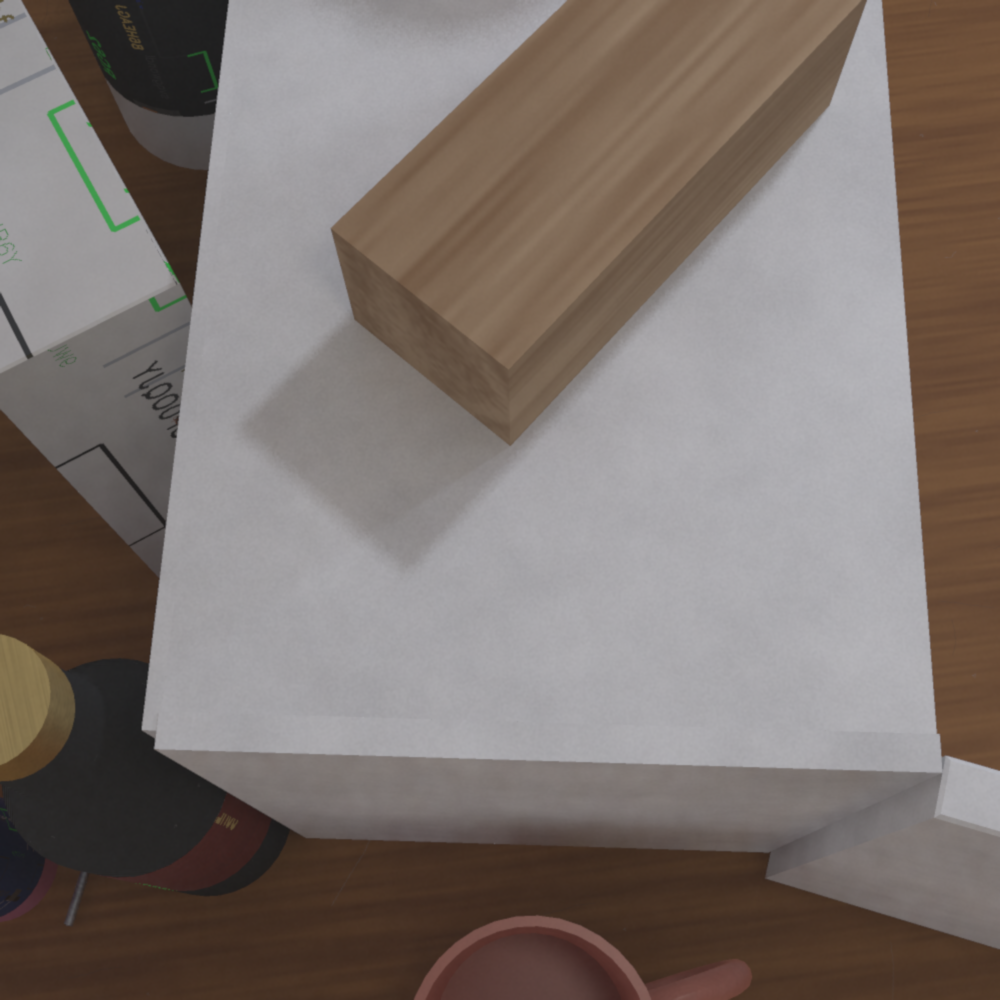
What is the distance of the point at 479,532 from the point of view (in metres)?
0.31

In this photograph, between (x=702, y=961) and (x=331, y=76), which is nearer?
(x=331, y=76)

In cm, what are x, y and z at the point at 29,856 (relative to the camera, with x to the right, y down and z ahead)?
(-16.7, 12.6, 47.4)

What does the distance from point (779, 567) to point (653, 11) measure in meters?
0.13

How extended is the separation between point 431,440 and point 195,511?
0.06 meters

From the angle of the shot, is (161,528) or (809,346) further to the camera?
(161,528)

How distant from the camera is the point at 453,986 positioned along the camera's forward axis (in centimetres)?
48.3

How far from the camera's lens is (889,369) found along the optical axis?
1.067 ft

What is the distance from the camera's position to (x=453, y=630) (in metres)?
0.31

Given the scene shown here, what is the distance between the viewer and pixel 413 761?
11.92 inches

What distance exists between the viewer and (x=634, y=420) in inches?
12.68

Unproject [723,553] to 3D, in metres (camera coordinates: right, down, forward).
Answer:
(0.052, 0.012, 0.311)

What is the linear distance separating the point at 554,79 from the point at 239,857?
278mm

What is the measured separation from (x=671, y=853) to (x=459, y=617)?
9.17 inches

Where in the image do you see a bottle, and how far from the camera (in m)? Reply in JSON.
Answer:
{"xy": [116, 783], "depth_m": 0.341}

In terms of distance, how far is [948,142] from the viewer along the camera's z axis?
60.0 centimetres

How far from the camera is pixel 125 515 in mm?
462

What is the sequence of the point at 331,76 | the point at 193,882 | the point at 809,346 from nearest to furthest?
the point at 809,346, the point at 331,76, the point at 193,882
